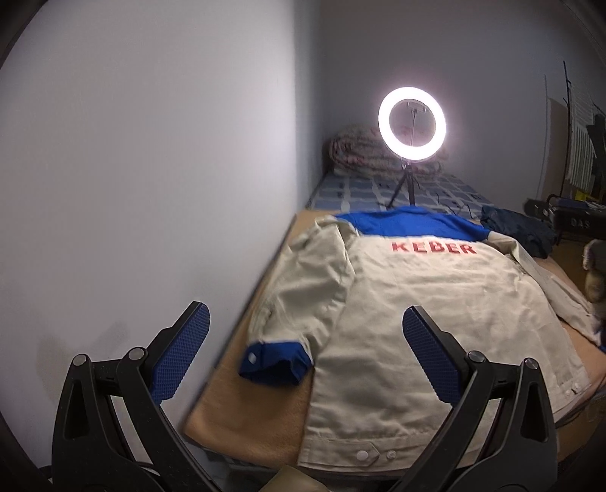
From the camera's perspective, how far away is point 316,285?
44.9 cm

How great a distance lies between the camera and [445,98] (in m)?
1.326

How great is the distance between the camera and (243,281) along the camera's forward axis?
450mm

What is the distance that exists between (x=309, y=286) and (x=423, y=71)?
185.7 centimetres

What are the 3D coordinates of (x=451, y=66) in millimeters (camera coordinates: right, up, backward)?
(1177, 1393, -1177)

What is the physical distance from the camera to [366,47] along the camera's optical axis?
126.4cm

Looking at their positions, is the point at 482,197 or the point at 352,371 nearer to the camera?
the point at 352,371

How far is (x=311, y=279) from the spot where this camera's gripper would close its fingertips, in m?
0.337

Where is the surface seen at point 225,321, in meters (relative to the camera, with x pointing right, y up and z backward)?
(-0.140, -0.145, -0.380)

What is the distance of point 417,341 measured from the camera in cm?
8.9

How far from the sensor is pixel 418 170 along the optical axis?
4.152 ft

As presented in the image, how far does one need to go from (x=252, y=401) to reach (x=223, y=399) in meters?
0.044

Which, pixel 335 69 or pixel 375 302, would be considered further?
pixel 335 69

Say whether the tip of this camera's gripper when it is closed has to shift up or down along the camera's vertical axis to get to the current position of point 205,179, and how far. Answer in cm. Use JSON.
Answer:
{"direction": "up", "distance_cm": 12.0}

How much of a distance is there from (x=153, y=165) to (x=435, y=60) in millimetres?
2049

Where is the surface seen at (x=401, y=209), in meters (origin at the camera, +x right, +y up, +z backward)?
(0.352, 0.112, -0.790)

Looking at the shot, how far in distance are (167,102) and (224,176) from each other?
16.6cm

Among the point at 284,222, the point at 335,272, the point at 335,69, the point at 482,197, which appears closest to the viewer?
the point at 335,272

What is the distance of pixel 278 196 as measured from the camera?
0.624 meters

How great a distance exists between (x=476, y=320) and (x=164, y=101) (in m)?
0.603

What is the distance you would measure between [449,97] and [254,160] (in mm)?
1802

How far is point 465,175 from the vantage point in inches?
62.25

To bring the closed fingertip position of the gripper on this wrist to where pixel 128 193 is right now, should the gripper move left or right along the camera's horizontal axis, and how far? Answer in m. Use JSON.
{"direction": "left", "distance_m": 0.169}

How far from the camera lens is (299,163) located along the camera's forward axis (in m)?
0.809

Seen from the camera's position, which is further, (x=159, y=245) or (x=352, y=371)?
(x=352, y=371)

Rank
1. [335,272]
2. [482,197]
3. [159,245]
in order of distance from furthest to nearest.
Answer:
[482,197] → [335,272] → [159,245]

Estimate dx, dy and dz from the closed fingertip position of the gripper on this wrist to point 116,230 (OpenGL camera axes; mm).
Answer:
(-174, 43, -31)
